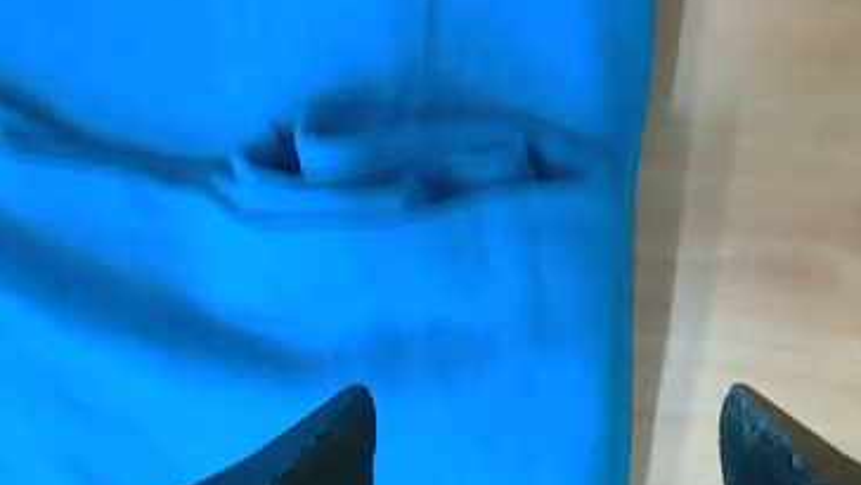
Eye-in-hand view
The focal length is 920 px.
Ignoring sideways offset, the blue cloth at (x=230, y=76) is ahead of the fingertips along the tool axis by 8.4 cm.
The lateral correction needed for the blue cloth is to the left.
